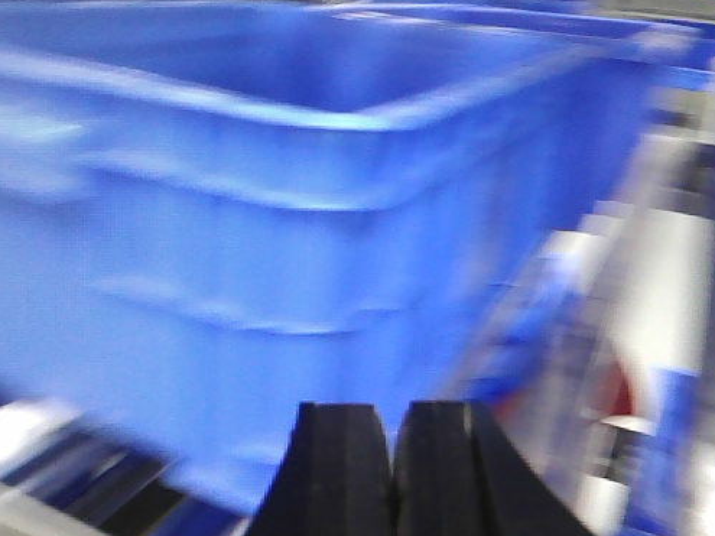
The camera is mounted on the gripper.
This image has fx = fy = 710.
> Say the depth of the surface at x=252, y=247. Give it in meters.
Maybe 0.239m.
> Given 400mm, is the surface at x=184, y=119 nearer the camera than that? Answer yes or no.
yes
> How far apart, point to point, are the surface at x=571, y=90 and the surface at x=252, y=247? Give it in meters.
Somewhere around 0.393m.
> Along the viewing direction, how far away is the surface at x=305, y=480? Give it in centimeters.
About 9.3cm.
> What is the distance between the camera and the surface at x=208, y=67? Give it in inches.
About 23.6in from the camera.
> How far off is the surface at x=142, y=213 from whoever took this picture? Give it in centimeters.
Its depth is about 25.2cm.
